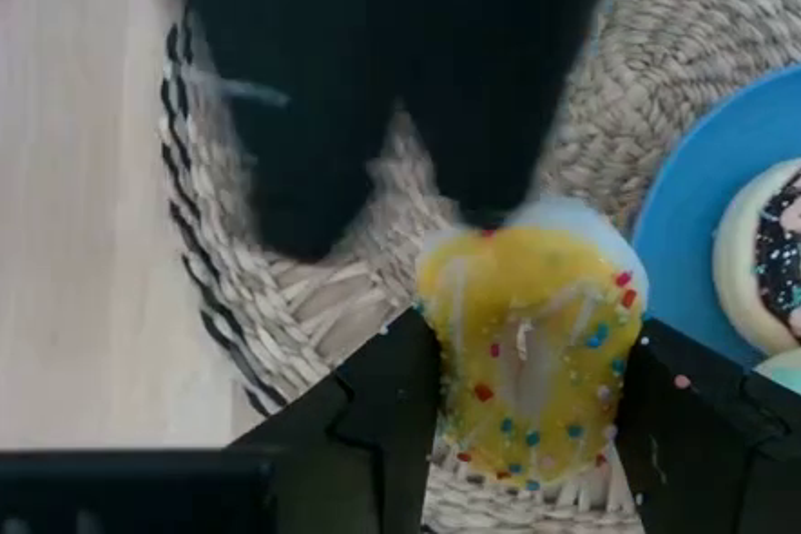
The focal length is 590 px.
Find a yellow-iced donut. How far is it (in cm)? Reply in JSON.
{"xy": [531, 288], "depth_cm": 8.5}
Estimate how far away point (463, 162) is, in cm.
9.1
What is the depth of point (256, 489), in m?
0.035
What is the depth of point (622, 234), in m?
0.234
